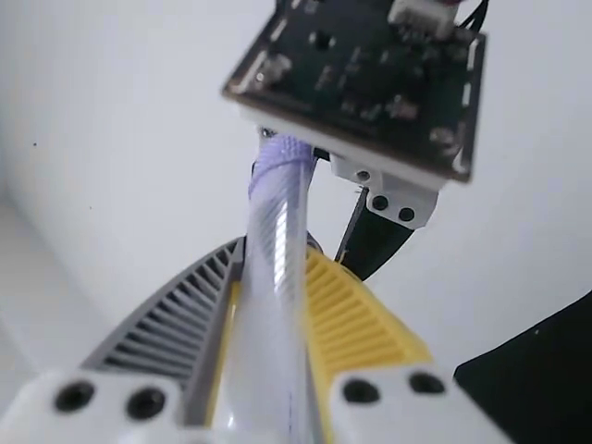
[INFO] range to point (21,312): 1.174 m
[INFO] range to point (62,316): 1.167 m
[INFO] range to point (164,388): 0.092 m
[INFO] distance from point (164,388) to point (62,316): 1.250 m
